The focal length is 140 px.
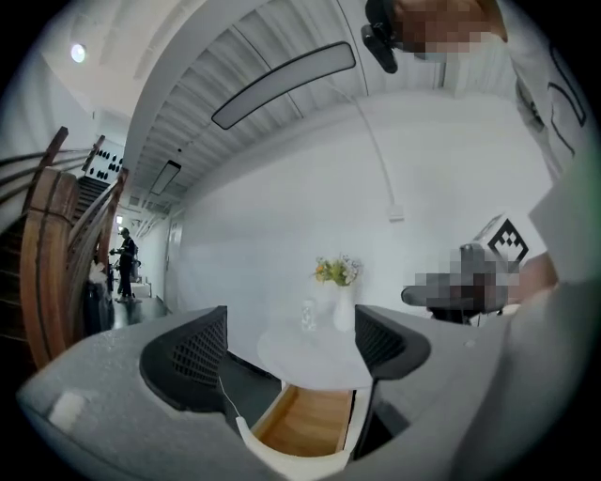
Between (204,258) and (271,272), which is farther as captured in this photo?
(204,258)

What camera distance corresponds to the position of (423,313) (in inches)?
23.26

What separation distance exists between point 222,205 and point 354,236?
5.210 ft

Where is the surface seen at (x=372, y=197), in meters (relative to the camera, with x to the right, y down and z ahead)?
(0.481, -0.268, 0.850)

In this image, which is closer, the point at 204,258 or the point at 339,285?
the point at 339,285

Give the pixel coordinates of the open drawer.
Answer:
(306, 425)

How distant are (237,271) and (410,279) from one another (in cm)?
139.1

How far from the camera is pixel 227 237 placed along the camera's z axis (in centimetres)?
146.3

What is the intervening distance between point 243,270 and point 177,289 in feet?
6.11

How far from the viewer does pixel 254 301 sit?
3.724 feet

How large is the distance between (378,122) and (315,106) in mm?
708

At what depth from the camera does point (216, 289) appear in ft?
4.64

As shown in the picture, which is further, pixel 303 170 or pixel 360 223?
pixel 303 170

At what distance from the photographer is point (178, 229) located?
231.4 cm

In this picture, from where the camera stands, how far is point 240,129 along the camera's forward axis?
1.40 meters

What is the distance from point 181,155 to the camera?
63.37 inches

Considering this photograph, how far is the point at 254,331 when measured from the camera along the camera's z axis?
108.1 cm

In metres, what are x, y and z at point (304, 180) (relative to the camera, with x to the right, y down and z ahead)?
(0.048, -0.476, 1.120)
